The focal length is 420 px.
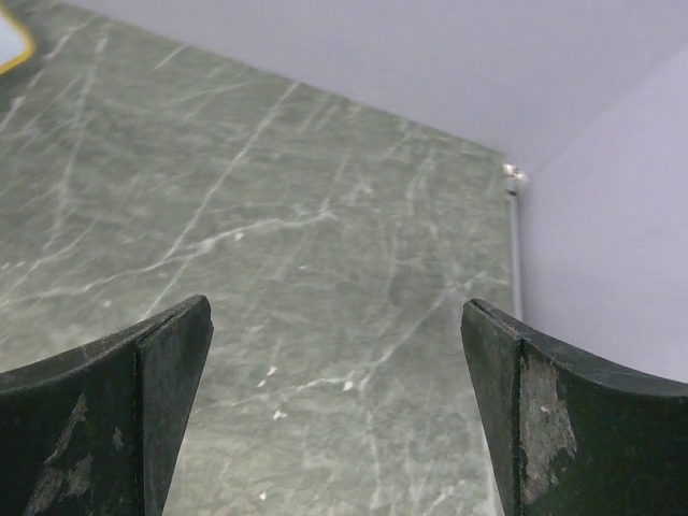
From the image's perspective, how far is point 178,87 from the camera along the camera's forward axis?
1.687 feet

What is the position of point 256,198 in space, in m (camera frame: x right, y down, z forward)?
(-0.109, -0.064, 0.482)

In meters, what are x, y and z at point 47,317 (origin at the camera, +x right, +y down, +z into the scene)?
(-0.269, 0.055, 0.370)

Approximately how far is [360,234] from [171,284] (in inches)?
8.44

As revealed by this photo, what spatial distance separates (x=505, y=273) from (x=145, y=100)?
0.490m

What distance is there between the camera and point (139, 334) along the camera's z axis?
0.102 m

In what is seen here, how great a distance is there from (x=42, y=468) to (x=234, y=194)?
0.430 metres

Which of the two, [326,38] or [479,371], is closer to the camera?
[479,371]

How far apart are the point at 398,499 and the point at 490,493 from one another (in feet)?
0.331

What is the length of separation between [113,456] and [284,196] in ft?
1.390

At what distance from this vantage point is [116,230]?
42.0cm

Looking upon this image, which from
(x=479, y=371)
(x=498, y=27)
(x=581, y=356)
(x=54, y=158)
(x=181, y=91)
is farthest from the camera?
(x=181, y=91)

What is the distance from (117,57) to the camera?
507 mm

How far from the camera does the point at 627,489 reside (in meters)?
0.067

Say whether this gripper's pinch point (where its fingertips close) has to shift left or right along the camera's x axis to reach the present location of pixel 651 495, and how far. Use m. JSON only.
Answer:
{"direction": "right", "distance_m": 0.048}

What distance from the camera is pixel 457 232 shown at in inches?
21.63

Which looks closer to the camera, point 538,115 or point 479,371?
point 479,371

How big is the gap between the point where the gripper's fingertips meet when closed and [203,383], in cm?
28.9

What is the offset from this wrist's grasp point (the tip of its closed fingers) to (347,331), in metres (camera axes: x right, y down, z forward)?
(-0.002, 0.064, 0.298)

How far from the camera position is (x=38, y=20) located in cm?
49.4

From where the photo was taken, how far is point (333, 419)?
0.406m

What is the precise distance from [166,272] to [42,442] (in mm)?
377

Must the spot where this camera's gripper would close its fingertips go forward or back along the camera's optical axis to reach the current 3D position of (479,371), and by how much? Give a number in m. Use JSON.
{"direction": "back", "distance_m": 0.019}

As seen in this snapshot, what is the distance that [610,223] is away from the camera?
469mm

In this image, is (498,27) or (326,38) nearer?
(498,27)

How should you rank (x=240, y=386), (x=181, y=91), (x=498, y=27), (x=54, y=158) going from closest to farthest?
(x=240, y=386)
(x=54, y=158)
(x=498, y=27)
(x=181, y=91)

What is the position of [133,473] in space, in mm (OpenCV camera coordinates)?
(-50, 50, 95)
